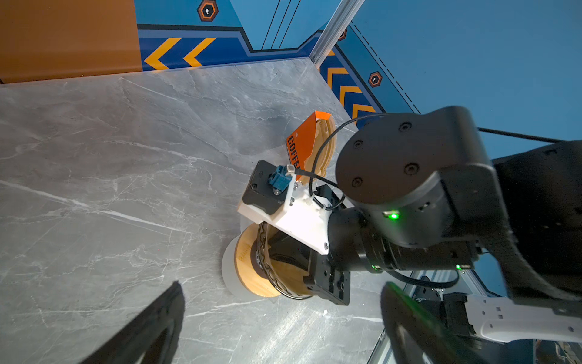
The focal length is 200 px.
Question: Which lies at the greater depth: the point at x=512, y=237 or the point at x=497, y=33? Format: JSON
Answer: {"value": "point at x=497, y=33"}

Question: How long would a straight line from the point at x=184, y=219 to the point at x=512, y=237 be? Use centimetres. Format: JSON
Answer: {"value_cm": 38.3}

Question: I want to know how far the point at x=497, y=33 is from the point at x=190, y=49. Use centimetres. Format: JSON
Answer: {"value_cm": 71.2}

